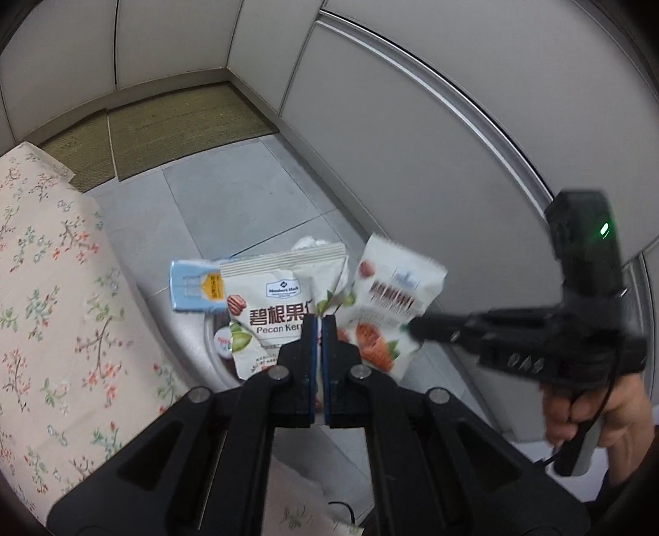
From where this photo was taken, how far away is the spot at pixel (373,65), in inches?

13.7

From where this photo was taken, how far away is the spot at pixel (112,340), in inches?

5.2

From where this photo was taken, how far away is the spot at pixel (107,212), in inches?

15.9

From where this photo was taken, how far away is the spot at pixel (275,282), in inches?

5.6

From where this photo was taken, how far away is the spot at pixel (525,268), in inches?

12.1

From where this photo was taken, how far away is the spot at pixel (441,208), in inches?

15.5

